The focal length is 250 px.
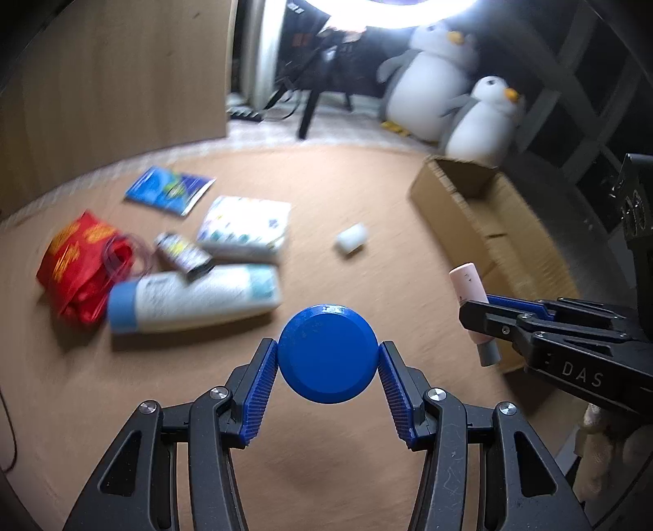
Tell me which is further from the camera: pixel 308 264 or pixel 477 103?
pixel 477 103

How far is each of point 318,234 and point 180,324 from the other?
152mm

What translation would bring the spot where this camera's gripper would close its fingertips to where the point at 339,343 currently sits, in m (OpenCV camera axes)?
(0.006, -0.005, -0.017)

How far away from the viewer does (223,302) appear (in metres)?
0.171

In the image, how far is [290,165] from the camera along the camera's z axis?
29.7cm

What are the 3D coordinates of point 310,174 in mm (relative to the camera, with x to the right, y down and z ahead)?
(-22, -130, 293)

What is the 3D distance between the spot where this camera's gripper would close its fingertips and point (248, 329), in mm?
84

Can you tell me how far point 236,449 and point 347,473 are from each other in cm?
8.3

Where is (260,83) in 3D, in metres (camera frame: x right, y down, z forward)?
(-0.116, -0.337, 0.327)

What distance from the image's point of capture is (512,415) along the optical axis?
0.187ft

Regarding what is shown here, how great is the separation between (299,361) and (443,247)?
0.749 feet

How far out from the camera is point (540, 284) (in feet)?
0.887

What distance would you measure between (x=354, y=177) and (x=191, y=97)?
0.862ft

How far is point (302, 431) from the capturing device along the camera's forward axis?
0.156m

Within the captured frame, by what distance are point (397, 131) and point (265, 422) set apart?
51.0cm

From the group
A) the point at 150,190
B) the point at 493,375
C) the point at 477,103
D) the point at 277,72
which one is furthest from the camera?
the point at 277,72

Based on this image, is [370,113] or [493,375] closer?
[493,375]

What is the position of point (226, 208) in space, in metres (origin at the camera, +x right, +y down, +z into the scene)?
(-0.090, -0.062, 0.206)

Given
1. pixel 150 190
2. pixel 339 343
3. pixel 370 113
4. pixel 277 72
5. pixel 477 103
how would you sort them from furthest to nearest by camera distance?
pixel 370 113, pixel 277 72, pixel 477 103, pixel 150 190, pixel 339 343

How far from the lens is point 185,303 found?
0.523 ft

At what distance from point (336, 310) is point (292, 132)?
0.342 m

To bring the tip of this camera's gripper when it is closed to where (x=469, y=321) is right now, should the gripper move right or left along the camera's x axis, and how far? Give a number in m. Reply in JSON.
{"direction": "right", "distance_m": 0.088}

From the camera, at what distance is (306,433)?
0.156 meters

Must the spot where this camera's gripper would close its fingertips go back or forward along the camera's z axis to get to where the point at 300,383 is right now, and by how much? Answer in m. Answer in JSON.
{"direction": "back", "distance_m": 0.024}

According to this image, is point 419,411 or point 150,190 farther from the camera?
point 150,190

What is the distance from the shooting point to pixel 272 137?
330 millimetres

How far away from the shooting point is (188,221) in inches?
8.88
